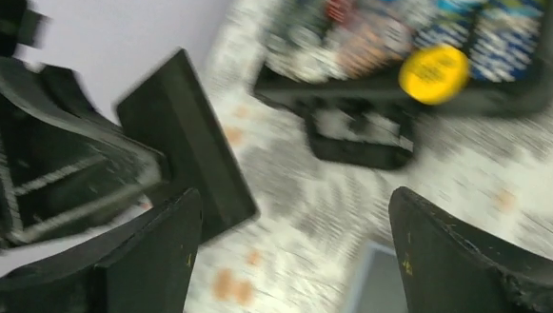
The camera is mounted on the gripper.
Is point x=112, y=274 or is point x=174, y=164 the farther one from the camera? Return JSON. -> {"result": "point x=174, y=164"}
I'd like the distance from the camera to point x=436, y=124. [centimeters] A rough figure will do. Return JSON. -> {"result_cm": 37}
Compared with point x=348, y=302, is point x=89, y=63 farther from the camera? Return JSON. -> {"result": true}
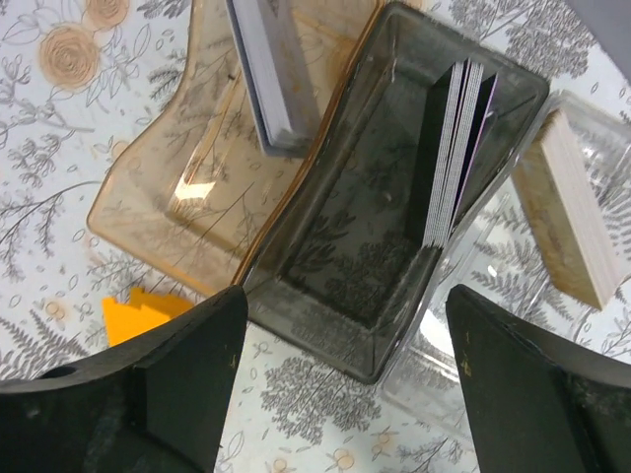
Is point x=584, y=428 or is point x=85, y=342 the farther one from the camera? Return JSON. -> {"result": "point x=85, y=342"}
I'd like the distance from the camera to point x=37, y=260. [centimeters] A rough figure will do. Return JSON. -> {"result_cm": 29}
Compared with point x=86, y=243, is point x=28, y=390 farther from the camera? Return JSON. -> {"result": false}
